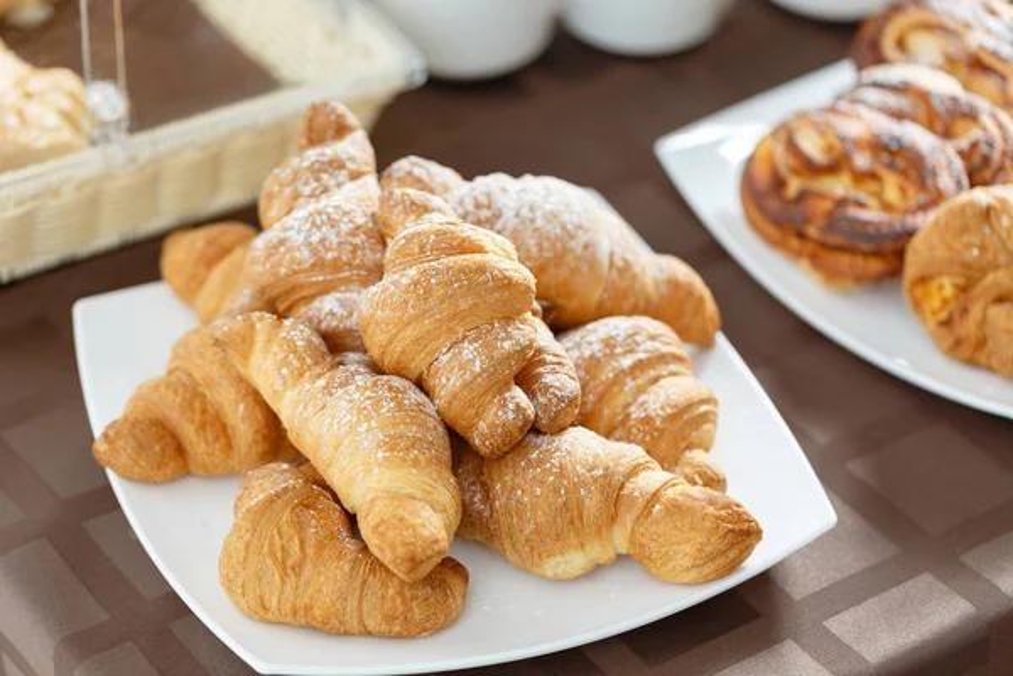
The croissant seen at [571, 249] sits 32.6 inches from the camera.
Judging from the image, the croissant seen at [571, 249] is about 5.6 inches long.
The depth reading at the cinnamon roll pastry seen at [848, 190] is 37.2 inches.
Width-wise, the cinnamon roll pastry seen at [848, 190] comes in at 4.0 inches.
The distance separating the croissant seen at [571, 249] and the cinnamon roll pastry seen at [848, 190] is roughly 6.9 inches.
